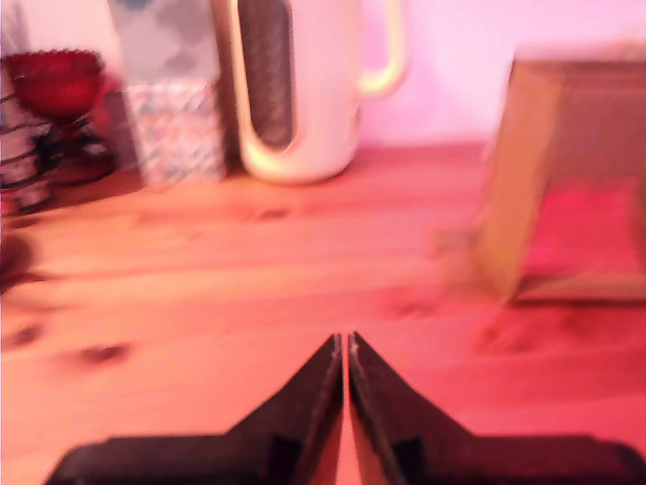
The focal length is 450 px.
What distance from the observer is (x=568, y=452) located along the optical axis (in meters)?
0.054

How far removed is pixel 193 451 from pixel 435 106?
25.20 inches

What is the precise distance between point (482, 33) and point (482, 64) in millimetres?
38

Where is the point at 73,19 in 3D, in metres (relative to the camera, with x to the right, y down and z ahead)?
(-0.295, -0.265, 0.533)

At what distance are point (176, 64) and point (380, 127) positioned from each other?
28.4cm

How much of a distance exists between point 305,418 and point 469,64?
624mm

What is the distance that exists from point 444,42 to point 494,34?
0.065 metres

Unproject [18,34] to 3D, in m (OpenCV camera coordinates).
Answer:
(-0.360, -0.248, 0.532)

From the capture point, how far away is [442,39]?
1.930 feet

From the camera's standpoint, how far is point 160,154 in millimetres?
534

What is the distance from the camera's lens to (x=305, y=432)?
78mm

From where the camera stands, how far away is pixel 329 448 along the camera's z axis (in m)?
0.095

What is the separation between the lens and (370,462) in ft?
0.294

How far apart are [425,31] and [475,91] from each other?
0.363ft

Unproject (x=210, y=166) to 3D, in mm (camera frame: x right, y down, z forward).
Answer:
(-139, -96, 548)

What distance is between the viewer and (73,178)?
21.88 inches

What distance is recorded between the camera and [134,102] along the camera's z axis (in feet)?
1.624

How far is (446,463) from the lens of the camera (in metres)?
0.055
